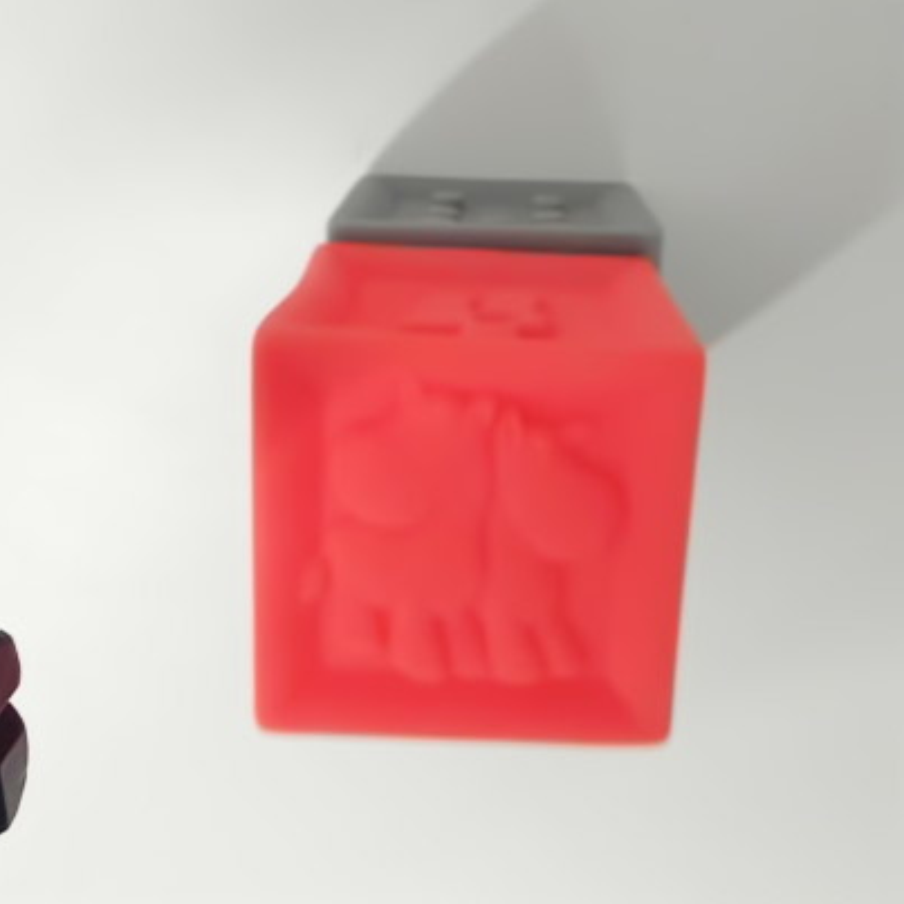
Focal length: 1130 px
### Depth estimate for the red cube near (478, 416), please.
0.138 meters

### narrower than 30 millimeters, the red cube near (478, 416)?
no

